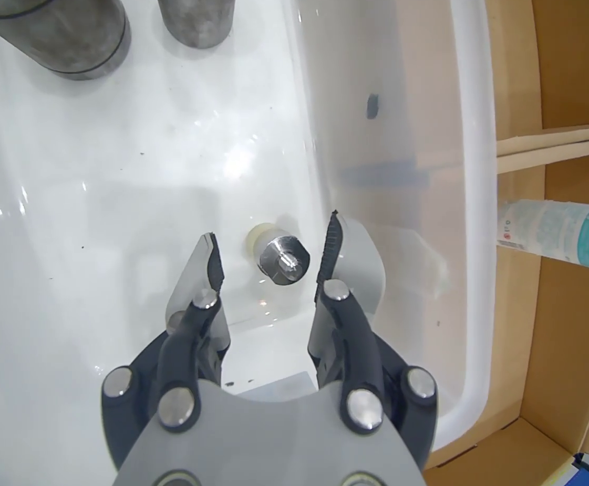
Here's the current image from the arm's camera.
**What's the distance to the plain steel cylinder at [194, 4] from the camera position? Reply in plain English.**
Relative to the camera, the plain steel cylinder at [194, 4] sits at a depth of 3.7 inches.

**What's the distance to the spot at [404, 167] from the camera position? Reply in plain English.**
Relative to the camera, the spot at [404, 167] sits at a depth of 4.0 inches.

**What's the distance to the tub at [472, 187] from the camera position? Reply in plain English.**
Relative to the camera, the tub at [472, 187] sits at a depth of 3.1 inches.

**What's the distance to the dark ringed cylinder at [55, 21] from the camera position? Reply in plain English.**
Relative to the camera, the dark ringed cylinder at [55, 21] sits at a depth of 2.9 inches.

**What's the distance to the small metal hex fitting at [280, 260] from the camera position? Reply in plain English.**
Relative to the camera, the small metal hex fitting at [280, 260] sits at a depth of 4.5 inches.

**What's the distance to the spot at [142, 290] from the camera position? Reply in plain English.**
Relative to the camera, the spot at [142, 290] sits at a depth of 5.8 inches.

